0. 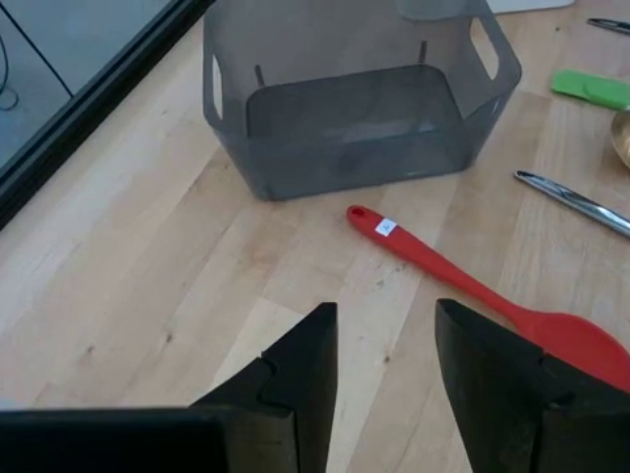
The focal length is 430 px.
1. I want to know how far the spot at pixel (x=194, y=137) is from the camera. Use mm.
359 millimeters
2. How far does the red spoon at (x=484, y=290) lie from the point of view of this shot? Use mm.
255 millimeters
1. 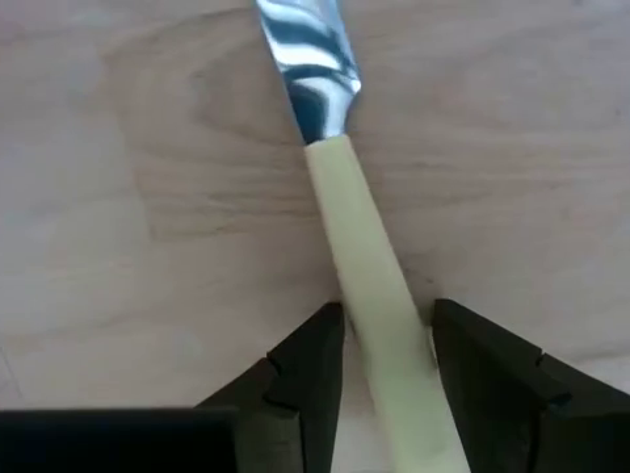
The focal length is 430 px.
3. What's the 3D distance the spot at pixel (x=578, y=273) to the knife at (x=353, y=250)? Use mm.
59 millimeters
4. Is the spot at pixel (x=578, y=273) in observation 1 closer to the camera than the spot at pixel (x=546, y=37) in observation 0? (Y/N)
Y
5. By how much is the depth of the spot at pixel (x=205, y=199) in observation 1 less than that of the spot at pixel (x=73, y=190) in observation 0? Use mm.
241 millimeters
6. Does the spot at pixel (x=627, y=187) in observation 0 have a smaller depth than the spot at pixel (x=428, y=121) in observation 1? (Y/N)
N
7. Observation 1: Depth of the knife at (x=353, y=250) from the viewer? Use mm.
102 millimeters
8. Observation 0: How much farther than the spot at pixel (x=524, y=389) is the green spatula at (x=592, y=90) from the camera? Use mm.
275 millimeters
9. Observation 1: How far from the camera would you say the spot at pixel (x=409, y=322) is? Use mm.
107 millimeters
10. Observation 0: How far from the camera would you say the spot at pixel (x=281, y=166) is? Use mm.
281 millimeters
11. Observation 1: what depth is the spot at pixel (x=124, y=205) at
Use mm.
106 millimeters
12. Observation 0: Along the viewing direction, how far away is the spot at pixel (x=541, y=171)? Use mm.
306 millimeters
